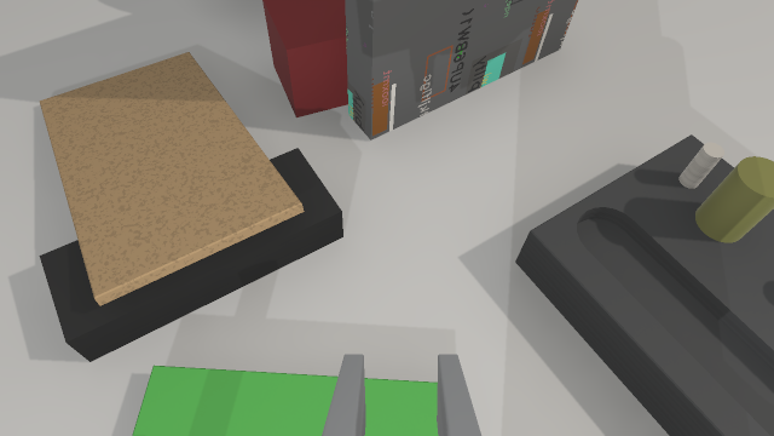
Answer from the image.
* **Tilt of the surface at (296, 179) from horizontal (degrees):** 0
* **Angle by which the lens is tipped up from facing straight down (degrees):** 34
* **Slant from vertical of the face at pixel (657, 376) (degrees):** 1
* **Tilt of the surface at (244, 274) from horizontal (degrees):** 90
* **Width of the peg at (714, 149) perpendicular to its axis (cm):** 0.8
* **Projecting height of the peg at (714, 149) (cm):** 2.0
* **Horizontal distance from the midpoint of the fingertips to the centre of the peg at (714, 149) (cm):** 17.3
